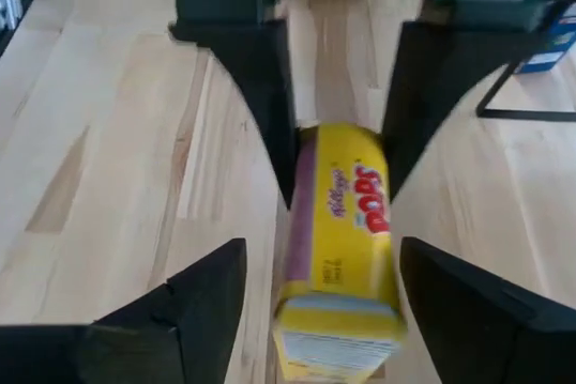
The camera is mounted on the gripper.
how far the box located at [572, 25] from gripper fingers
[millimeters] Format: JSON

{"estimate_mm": 391}

